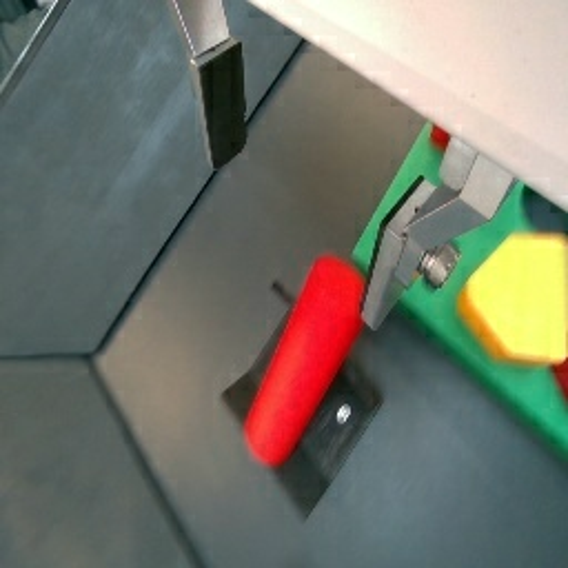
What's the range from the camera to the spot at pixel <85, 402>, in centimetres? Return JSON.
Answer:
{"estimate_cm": 42.0}
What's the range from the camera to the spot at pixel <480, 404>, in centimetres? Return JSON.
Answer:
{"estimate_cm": 31.2}
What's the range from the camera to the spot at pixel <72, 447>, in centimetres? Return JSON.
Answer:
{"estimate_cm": 38.9}
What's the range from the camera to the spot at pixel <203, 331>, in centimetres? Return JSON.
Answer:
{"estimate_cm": 41.1}
